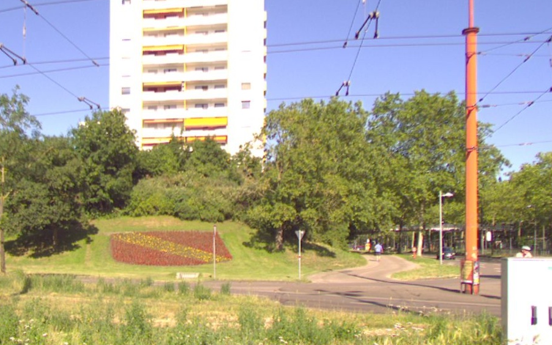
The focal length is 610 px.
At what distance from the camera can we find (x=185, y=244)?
1867 inches

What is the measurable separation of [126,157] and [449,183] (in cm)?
3747

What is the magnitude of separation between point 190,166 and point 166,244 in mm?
17830

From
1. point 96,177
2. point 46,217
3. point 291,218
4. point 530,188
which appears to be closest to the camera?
point 46,217

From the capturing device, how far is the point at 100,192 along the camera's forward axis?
5055 centimetres

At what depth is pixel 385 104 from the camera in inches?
3098

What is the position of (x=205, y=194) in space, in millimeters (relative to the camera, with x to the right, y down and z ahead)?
(-6236, 1896, 54226)

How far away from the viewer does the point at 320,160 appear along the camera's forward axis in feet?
161

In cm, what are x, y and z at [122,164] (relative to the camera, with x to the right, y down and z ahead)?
(-1331, -77, 5253)

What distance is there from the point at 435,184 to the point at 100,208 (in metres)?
38.4

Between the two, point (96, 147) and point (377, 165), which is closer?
point (96, 147)

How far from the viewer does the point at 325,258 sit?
51295 millimetres

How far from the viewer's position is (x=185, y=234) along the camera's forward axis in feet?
164

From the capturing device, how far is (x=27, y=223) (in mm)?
40139

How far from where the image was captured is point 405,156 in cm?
8484

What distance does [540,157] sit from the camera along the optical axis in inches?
2974

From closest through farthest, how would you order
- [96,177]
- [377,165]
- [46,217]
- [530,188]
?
[46,217], [96,177], [377,165], [530,188]

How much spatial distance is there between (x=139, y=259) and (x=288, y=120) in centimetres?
1581

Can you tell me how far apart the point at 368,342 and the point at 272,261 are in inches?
1449

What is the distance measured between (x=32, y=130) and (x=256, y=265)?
2420 cm

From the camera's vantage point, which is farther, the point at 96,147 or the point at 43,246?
the point at 96,147

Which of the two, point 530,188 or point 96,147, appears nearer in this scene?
point 96,147

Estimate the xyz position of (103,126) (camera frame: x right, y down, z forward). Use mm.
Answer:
(-14632, -3914, 51258)
